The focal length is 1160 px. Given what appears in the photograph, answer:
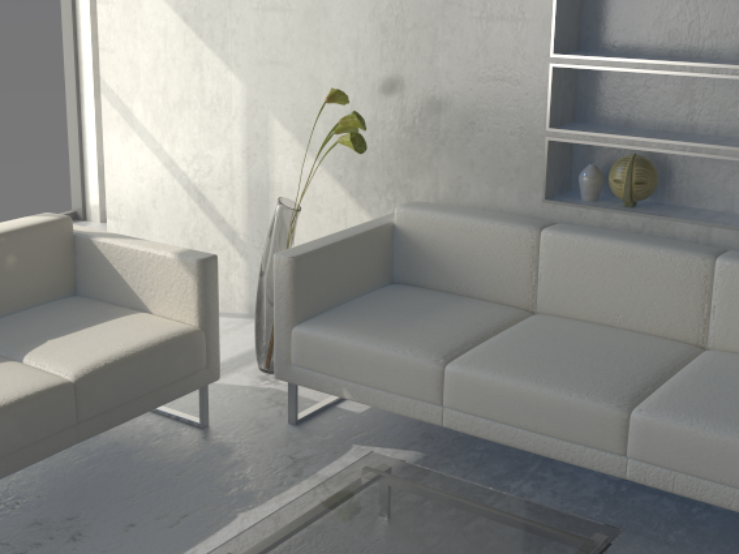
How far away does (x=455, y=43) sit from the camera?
416 cm

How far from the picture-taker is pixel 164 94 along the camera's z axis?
16.4 feet

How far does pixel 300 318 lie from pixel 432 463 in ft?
2.07

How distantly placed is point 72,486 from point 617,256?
184cm

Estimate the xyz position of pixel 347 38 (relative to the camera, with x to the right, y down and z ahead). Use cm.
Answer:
(-9, -91, 440)

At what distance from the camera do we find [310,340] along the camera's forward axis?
12.3 ft

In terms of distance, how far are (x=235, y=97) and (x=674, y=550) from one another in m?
2.56

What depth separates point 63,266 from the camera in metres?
3.97

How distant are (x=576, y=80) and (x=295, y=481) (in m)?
1.75

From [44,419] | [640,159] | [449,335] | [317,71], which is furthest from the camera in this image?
[317,71]

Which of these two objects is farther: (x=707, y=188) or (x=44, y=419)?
(x=707, y=188)

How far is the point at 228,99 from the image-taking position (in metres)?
4.80

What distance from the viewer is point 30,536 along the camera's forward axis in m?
3.14

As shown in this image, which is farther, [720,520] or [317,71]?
[317,71]

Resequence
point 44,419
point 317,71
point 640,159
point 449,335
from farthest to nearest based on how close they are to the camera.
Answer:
point 317,71, point 640,159, point 449,335, point 44,419

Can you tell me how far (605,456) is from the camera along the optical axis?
3.27m

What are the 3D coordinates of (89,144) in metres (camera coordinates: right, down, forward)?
(-1.59, -0.75, 6.42)

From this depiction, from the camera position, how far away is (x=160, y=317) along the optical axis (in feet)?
12.5

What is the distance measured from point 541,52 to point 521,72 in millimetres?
99

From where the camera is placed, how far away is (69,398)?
3.28 m

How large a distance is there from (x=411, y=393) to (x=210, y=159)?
1803 mm

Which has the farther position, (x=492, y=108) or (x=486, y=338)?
(x=492, y=108)

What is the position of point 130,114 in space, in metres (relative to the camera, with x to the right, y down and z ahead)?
(-1.08, -0.74, 5.14)
